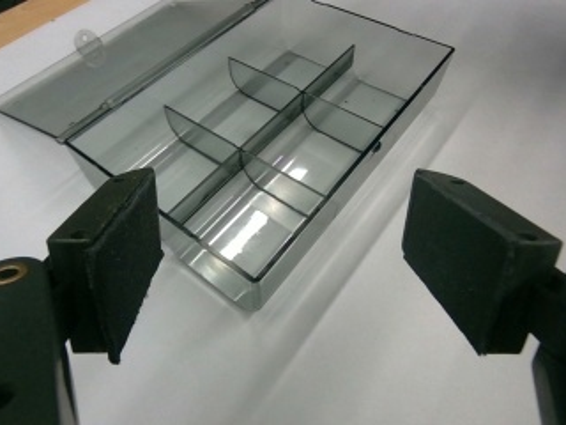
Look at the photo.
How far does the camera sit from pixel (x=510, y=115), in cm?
approx. 25.9 cm
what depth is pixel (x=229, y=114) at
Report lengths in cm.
approx. 25.8 cm
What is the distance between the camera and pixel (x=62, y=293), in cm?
approx. 6.9 cm
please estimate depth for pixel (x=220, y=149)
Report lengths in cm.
approx. 22.0 cm
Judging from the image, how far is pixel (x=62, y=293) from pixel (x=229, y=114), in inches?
approx. 8.1 in
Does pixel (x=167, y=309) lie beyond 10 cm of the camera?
yes
